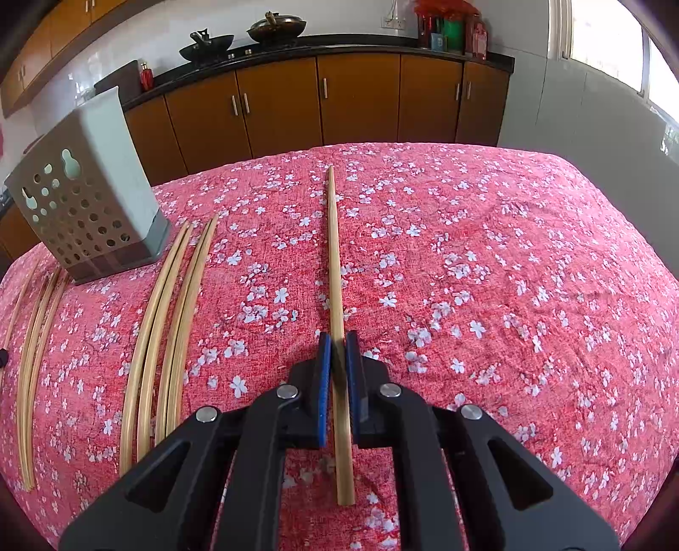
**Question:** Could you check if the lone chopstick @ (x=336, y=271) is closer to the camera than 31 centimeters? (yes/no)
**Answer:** Yes

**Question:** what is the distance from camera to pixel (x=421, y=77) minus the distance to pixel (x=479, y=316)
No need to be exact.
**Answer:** 87 centimeters

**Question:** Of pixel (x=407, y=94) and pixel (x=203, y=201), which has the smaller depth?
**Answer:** Pixel (x=203, y=201)

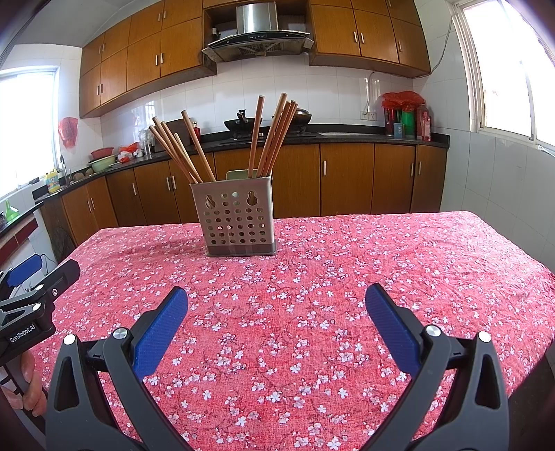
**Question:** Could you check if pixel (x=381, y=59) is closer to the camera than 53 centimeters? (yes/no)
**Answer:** No

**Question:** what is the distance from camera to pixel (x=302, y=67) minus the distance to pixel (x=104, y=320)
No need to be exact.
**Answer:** 136 centimeters

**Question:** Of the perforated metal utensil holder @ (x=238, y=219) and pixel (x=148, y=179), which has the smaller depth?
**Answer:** The perforated metal utensil holder @ (x=238, y=219)

